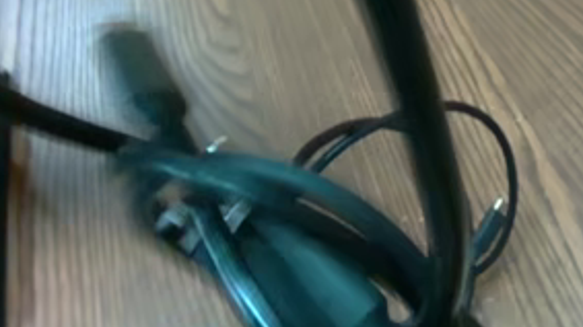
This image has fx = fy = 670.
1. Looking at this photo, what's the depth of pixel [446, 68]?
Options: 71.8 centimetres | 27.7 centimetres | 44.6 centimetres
44.6 centimetres
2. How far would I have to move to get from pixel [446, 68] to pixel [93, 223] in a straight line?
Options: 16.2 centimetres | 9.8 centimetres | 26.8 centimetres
26.8 centimetres
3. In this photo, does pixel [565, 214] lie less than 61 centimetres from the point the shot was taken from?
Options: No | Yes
Yes
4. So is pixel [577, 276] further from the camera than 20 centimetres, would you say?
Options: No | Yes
Yes
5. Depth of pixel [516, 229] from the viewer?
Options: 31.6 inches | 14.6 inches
14.6 inches
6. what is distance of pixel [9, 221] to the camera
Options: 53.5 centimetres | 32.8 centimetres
53.5 centimetres
